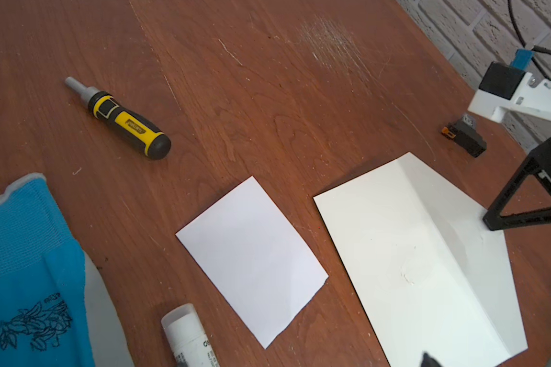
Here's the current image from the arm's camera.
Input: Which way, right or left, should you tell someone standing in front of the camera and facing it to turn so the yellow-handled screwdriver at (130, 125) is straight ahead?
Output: right
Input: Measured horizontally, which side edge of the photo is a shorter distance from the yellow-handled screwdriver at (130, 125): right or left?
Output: left
